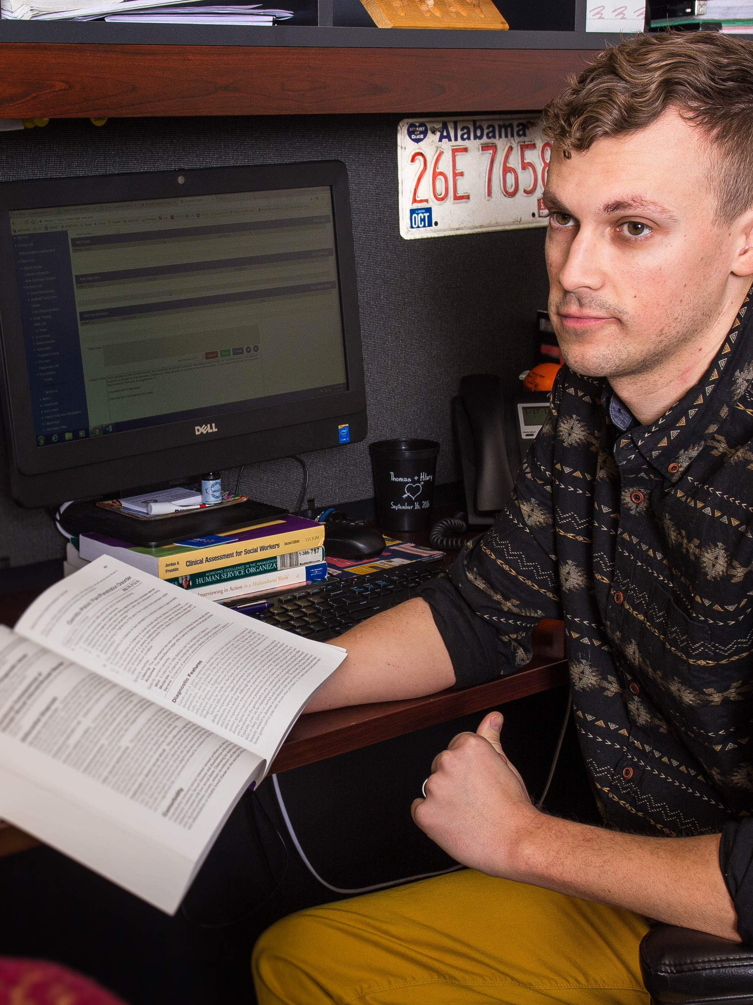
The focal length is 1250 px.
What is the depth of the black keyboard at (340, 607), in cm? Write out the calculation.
Opposite edges: (237, 609), (443, 565)
Real size ≈ 22.5 cm
Apparent size = √((443 - 237)² + (609 - 565)²) = 211 px
Distance = focal length × real size / apparent size = 1250 × 22.5 / 211 = 133.3 cm
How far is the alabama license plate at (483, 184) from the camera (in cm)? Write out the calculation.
Opposite edges: (397, 156), (550, 156)
Real size ≈ 21.5 cm
Apparent size = 550 - 397 = 153 px
Distance = focal length × real size / apparent size = 1250 × 21.5 / 153 = 175.7 cm
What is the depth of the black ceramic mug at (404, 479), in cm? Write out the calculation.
Opposite edges: (403, 438), (403, 531)
Real size ≈ 11.9 cm
Apparent size = 531 - 438 = 93 px
Distance = focal length × real size / apparent size = 1250 × 11.9 / 93 = 159.9 cm
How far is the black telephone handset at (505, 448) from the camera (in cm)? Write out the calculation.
Opposite edges: (530, 391), (469, 525)
Real size ≈ 19.3 cm
Apparent size = √((530 - 469)² + (525 - 391)²) = 147 px
Distance = focal length × real size / apparent size = 1250 × 19.3 / 147 = 164.1 cm
